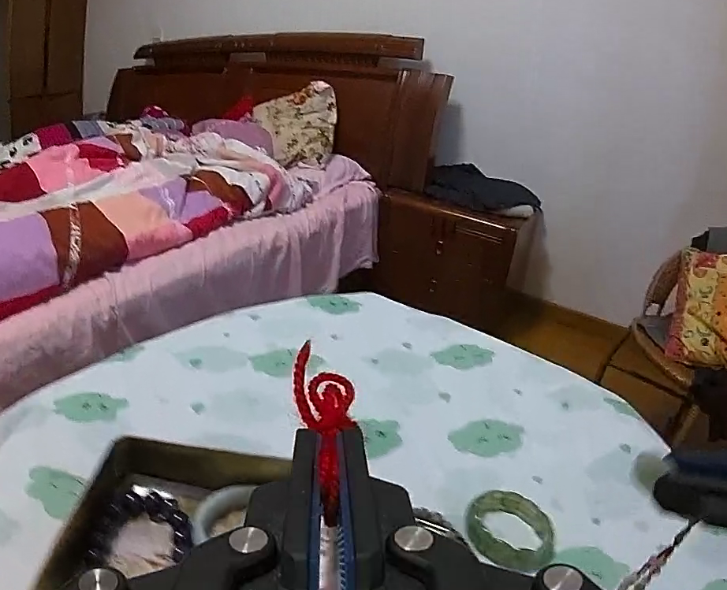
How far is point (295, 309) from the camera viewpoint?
55.0 cm

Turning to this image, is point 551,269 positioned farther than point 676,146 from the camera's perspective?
Yes

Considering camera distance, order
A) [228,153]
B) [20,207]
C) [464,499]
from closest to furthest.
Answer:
[464,499]
[20,207]
[228,153]

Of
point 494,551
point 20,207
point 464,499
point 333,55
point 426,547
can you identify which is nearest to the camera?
point 426,547

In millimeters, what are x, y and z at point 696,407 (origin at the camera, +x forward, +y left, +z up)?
(857, -734, -232)

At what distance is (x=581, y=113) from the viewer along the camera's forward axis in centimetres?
168.2

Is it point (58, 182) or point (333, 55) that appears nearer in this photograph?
point (58, 182)

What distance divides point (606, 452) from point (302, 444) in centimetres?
37.2

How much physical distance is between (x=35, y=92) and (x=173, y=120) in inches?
61.54

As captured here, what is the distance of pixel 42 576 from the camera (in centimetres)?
17.4

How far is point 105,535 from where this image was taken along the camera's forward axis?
24.7cm

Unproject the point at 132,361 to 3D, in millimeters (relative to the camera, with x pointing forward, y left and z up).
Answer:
(424, 220, -62)

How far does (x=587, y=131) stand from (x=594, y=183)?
205mm

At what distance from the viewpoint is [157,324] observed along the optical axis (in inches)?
38.13

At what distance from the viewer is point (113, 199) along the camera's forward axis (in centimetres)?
104.8

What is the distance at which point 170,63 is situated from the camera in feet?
7.703

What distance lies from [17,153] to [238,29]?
1.291m

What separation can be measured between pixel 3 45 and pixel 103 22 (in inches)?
29.22

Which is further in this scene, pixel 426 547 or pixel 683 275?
pixel 683 275

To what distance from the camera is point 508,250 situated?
1595mm

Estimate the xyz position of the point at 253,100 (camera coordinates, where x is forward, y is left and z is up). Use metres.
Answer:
(1.993, 0.472, 0.868)

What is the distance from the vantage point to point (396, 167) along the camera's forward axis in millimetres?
1837

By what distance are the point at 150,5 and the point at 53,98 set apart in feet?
3.263
